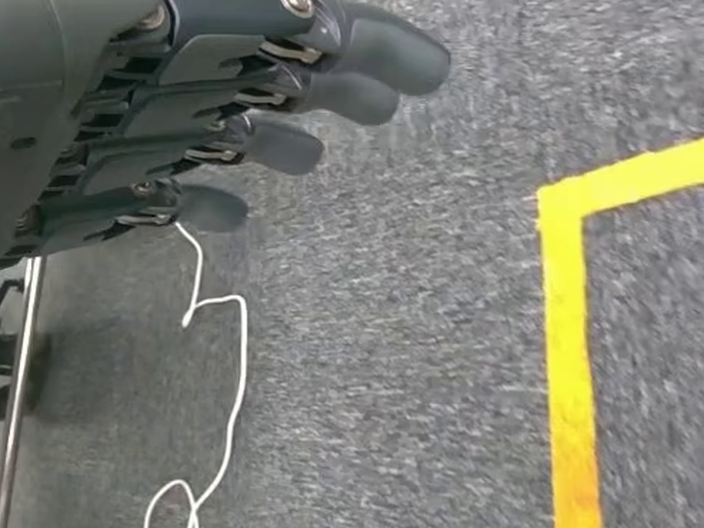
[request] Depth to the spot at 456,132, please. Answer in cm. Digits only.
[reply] 75.0
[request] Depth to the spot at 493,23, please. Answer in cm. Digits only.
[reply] 74.7
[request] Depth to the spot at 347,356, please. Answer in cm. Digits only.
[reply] 78.3
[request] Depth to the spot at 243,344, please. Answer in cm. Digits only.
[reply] 92.1
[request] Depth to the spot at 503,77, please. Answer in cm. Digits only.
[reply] 72.2
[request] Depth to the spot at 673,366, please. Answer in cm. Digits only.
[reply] 53.7
